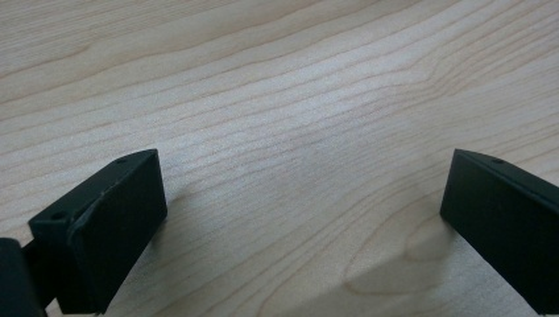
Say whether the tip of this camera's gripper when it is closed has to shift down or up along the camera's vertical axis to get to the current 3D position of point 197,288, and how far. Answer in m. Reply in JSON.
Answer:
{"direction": "down", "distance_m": 0.028}

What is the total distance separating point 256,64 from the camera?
11.1 centimetres

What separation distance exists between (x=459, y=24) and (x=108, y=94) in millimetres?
144

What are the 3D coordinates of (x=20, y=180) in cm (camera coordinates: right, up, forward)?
(-8.2, -0.7, 9.0)

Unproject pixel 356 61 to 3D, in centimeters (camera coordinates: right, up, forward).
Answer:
(3.0, 3.8, 11.2)

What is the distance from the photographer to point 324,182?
9.1 centimetres

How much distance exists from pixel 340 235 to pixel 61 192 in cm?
8.7

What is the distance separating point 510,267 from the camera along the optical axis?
0.205ft

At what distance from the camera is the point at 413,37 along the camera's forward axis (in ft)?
0.39

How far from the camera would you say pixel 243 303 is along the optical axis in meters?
0.08

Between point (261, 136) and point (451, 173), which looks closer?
point (451, 173)

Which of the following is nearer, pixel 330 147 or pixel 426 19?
pixel 330 147

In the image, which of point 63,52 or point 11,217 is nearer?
point 11,217

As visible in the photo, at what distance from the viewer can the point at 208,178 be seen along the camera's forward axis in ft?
0.30

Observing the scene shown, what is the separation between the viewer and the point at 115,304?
76 millimetres

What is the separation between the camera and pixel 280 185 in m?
0.09

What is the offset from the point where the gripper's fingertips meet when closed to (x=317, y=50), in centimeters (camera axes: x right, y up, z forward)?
(0.5, 5.0, 0.0)

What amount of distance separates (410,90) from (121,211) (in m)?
0.10

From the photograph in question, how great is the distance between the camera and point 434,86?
10.7 centimetres

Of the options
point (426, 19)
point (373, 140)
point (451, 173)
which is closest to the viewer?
point (451, 173)

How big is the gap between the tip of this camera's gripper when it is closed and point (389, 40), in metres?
0.07

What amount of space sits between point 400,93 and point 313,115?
0.03 meters

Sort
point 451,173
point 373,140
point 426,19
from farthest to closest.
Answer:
point 426,19, point 373,140, point 451,173

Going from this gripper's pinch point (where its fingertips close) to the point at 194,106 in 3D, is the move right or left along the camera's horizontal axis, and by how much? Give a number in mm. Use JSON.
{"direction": "left", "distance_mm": 40}

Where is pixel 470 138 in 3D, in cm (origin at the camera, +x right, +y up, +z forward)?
(6.6, 0.7, 9.8)
